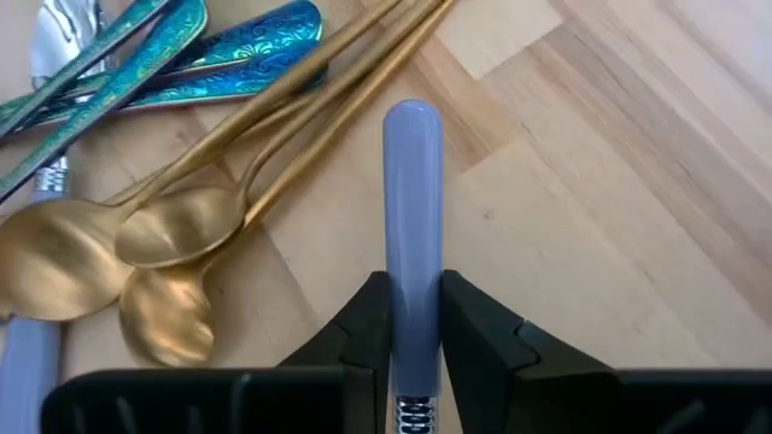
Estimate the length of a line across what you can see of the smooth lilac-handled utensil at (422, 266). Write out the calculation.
Actual size ≈ 1.3 cm
Edges: (387, 266), (442, 266)
Size in pixels = 442 − 387 = 55 px
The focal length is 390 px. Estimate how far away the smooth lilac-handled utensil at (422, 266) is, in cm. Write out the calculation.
Depth = focal length × actual size ÷ size in pixels = 390 × 1.3 ÷ 55 = 9.2 cm
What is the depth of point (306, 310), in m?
0.13
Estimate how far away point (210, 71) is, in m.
0.15
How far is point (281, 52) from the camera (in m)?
0.15
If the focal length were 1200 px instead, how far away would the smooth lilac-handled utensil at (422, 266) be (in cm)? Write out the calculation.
Depth = focal length × actual size ÷ size in pixels = 1200 × 1.3 ÷ 55 = 28.4 cm
